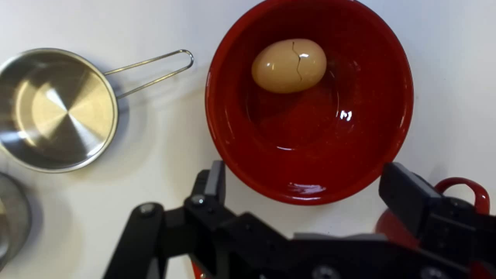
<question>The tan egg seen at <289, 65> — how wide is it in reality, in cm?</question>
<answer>4.0 cm</answer>
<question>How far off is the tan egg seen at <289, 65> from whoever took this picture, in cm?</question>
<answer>20.8 cm</answer>
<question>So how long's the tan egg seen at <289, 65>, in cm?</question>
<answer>5.8 cm</answer>
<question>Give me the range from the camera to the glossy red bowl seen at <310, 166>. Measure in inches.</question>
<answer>9.7 in</answer>
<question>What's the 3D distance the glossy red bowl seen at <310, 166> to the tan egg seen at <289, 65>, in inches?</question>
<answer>3.5 in</answer>
